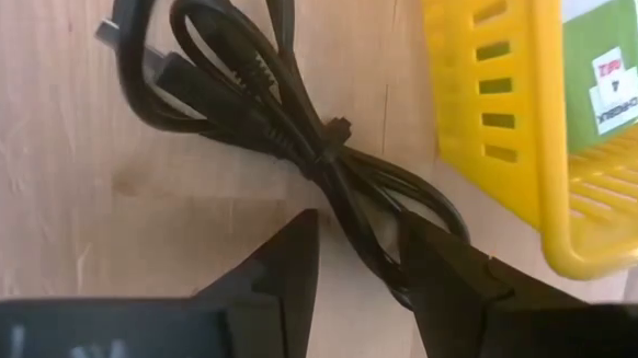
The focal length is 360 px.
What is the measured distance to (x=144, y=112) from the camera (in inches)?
3.38

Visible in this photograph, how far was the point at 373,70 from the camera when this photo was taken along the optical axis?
4.07 inches

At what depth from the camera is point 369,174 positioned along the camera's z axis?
0.329ft

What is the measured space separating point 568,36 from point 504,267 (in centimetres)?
5.4

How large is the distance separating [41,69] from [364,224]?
3.52 inches

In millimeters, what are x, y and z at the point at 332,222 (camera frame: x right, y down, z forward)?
(4, 13, 103)

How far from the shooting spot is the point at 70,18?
0.08 metres

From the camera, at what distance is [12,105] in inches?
3.30

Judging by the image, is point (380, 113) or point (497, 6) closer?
point (497, 6)

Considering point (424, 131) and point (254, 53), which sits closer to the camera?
point (254, 53)

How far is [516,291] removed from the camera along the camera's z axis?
0.06 metres

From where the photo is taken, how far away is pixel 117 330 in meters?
0.04

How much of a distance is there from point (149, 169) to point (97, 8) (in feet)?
0.13

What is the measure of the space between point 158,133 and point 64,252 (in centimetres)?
4.0

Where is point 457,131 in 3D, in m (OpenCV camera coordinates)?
(0.035, -0.012, 0.090)

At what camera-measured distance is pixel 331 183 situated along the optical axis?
9.5 centimetres
